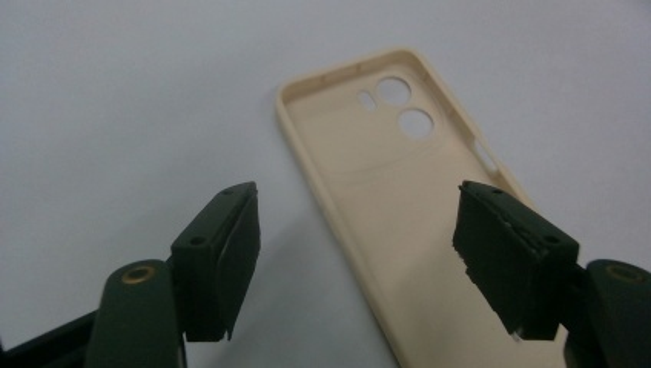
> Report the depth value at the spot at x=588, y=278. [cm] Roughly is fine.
6 centimetres
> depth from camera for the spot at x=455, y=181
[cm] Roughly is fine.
15 centimetres
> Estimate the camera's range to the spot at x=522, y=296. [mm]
71 millimetres
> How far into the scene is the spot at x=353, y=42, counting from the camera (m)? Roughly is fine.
0.18 metres
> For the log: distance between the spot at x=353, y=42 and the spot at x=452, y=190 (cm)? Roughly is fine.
10 centimetres
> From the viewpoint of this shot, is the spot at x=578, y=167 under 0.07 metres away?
no
